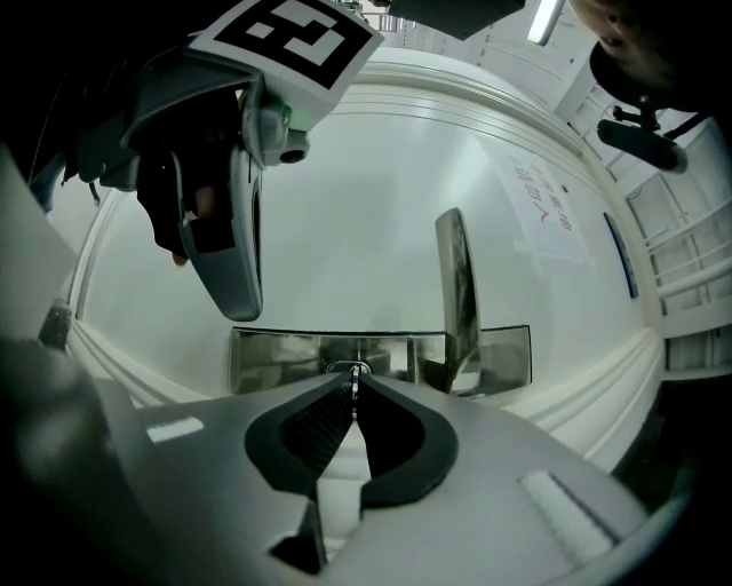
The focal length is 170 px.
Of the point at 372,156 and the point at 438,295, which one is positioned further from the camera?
the point at 372,156

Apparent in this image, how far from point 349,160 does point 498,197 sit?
0.234 metres

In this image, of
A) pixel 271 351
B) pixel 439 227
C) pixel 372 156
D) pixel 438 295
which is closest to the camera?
pixel 439 227

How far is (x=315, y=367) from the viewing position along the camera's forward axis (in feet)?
0.480

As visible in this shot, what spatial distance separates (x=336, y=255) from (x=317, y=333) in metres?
0.084

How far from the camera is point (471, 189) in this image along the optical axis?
0.212 meters

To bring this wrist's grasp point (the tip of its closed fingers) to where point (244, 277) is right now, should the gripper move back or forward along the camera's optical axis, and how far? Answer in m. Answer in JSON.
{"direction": "back", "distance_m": 0.032}

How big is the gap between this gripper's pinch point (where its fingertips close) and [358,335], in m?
0.056

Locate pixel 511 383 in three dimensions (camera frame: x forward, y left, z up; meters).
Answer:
(0.142, -0.163, -0.105)

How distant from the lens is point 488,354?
15.3cm

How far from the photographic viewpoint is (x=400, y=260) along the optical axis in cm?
18.3

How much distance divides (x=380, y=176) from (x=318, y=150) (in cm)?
11.5

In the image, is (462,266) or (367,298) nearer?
(462,266)

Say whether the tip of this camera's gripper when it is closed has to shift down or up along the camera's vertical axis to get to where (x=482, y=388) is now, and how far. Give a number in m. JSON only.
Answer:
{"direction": "down", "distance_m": 0.050}

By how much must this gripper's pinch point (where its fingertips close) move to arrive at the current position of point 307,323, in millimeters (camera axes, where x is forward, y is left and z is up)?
(59, 50, 18)

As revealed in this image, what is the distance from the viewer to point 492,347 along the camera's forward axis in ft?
0.507

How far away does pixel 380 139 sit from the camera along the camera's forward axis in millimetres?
236

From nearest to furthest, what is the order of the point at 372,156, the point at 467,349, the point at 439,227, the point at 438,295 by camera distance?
1. the point at 467,349
2. the point at 439,227
3. the point at 438,295
4. the point at 372,156

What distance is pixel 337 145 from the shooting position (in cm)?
22.9

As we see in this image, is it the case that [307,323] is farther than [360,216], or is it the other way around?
[360,216]

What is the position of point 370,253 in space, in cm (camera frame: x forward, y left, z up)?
(18.5, -0.6, 3.8)

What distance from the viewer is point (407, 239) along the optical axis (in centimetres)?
18.9

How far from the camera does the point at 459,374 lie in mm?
97

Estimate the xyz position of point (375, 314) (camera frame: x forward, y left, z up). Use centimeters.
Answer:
(17.0, -1.1, -2.5)

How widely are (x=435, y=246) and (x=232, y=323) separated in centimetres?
24.1

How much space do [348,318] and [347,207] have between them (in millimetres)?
132

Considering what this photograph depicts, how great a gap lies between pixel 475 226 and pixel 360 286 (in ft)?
0.555
